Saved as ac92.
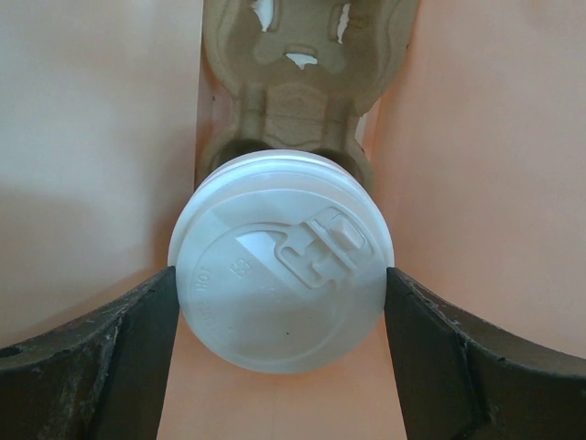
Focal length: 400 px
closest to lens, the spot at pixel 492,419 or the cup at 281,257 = The spot at pixel 492,419.
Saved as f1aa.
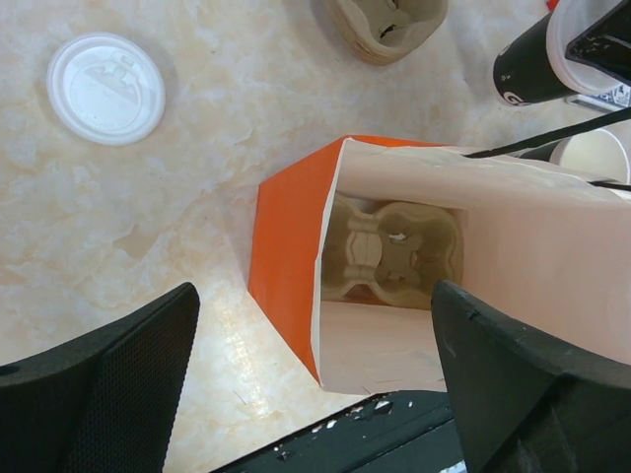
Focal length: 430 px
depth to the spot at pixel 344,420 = 18 inches.
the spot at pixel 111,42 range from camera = 15 inches.
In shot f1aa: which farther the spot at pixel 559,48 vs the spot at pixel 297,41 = The spot at pixel 297,41.
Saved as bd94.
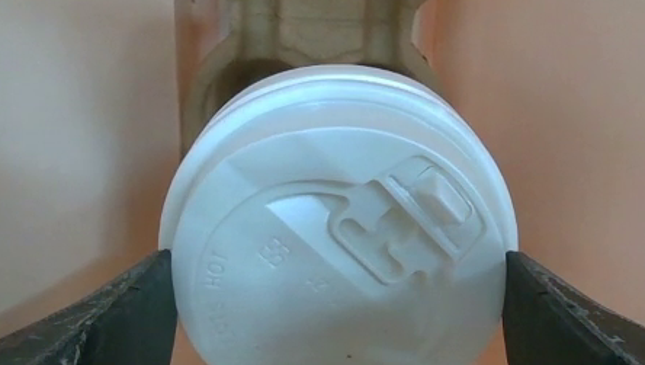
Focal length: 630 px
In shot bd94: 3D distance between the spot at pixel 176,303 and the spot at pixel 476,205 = 3 inches.
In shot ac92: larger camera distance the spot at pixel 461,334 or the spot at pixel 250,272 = The spot at pixel 250,272.
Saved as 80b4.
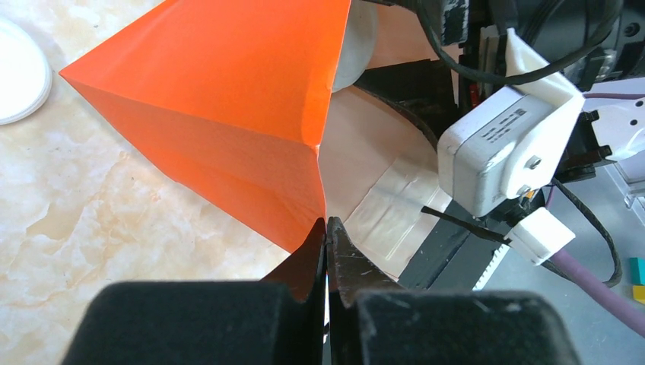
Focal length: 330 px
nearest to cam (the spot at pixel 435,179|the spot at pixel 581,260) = The spot at pixel 435,179.
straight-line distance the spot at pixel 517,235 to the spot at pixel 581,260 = 23 inches.
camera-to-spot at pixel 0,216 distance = 11 inches.
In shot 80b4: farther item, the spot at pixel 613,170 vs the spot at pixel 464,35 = The spot at pixel 613,170.
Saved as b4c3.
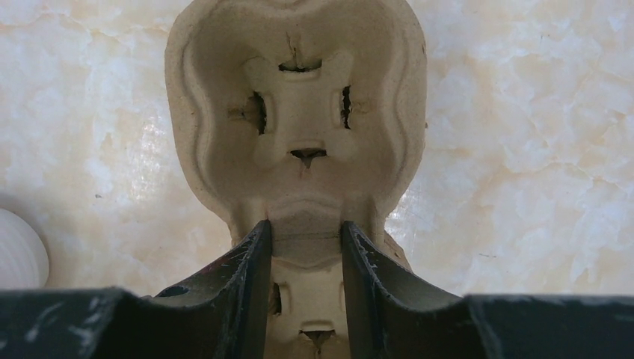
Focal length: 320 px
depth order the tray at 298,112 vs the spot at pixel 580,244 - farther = The spot at pixel 580,244.
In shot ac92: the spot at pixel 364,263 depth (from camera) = 5 inches.
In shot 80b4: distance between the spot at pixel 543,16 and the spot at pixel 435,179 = 4 inches.
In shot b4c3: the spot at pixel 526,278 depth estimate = 9 inches.
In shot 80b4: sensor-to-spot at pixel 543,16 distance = 6 inches.
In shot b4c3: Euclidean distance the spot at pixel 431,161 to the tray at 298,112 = 4 inches.
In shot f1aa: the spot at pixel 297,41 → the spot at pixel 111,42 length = 7 inches.
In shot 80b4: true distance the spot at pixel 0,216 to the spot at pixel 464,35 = 14 inches.
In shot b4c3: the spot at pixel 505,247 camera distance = 9 inches.
